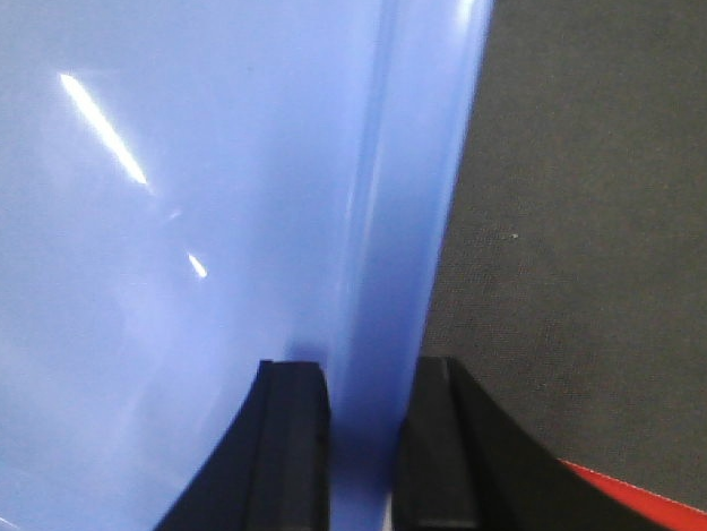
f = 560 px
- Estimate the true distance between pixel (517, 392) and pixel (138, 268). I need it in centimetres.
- 27.9 centimetres
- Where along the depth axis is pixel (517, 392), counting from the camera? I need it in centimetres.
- 36.4 centimetres
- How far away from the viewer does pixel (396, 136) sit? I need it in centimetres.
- 10.7 centimetres
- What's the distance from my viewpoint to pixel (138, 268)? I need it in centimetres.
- 15.3 centimetres
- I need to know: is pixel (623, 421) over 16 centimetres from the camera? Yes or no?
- yes
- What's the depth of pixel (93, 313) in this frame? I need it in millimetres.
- 157 millimetres
